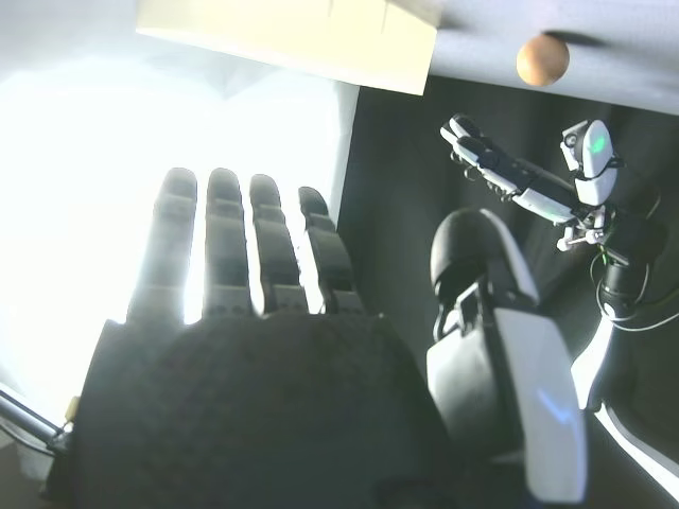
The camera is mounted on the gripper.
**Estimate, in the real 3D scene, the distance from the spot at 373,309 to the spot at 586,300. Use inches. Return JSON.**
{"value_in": 19.3}

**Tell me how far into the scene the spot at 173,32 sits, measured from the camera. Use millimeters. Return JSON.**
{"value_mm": 206}

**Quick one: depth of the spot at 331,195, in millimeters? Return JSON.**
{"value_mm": 802}

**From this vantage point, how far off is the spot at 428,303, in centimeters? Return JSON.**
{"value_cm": 85.5}

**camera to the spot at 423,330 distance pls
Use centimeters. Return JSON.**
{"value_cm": 87.2}

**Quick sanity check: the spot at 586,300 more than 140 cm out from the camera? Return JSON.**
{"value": false}

